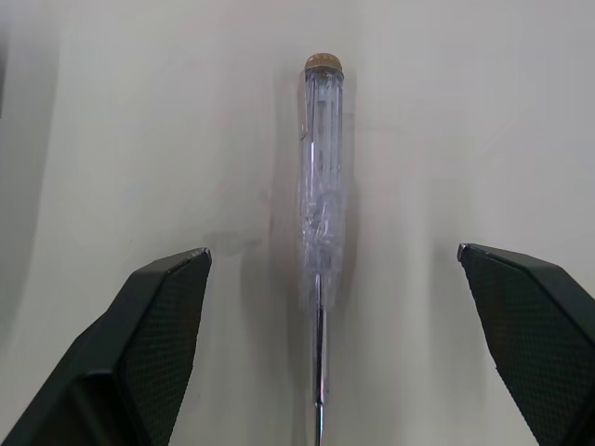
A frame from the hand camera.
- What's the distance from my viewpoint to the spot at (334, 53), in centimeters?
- 12.9 centimeters, roughly.
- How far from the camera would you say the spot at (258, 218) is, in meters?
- I'd estimate 0.120 meters.
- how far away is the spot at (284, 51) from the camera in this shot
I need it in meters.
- The depth is 0.130 meters.
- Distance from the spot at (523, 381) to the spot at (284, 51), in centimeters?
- I'd say 12.0 centimeters.
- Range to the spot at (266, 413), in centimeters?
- About 11.0 centimeters from the camera.
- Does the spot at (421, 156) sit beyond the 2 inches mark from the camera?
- Yes
